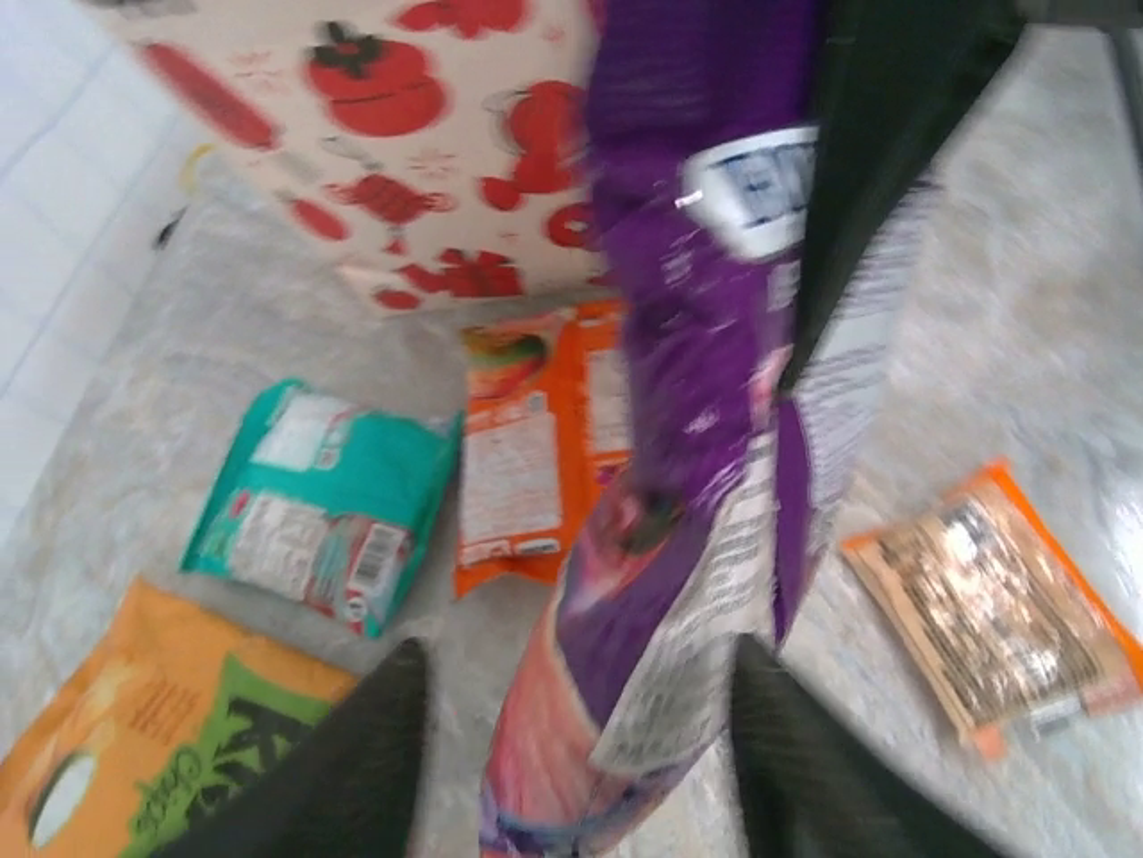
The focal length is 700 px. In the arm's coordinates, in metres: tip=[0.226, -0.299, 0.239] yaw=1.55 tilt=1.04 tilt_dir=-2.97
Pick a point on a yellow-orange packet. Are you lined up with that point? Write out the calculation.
Yellow-orange packet: at (1018, 644)
Going straight down, the gripper lands at: (598, 686)
Offset right in the image ≈ 0.109 m
Offset up in the image ≈ 0.045 m
Image right, in the arm's axes = (cos(yaw), sin(yaw)) = (cos(1.55), sin(1.55)) = (0.021, 1.000)
Image up, in the arm's axes = (-sin(yaw), cos(yaw)) = (-1.000, 0.021)
Move = offset right * image right + offset up * image up = 0.109 * (0.021, 1.000) + 0.045 * (-1.000, 0.021) = (-0.043, 0.110) m
Target = tip + move = (0.226, -0.299) + (-0.043, 0.110) = (0.183, -0.189) m
Length of the move = sqrt((-0.043)^2 + 0.110^2) = 0.118 m
Lined up (within 0.02 m)? 0.118 >= 0.02, so no
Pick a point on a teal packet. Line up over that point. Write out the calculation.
Teal packet: at (327, 492)
Going straight down, the gripper lands at: (598, 686)
Offset right in the image ≈ -0.206 m
Offset up in the image ≈ 0.148 m
Image right, in the arm's axes = (cos(yaw), sin(yaw)) = (cos(1.55), sin(1.55)) = (0.021, 1.000)
Image up, in the arm's axes = (-sin(yaw), cos(yaw)) = (-1.000, 0.021)
Move = offset right * image right + offset up * image up = -0.206 * (0.021, 1.000) + 0.148 * (-1.000, 0.021) = (-0.152, -0.203) m
Target = tip + move = (0.226, -0.299) + (-0.152, -0.203) = (0.074, -0.502) m
Length of the move = sqrt((-0.152)^2 + (-0.203)^2) = 0.254 m
Lined up before the move (within 0.02 m)? 0.254 >= 0.02, so no
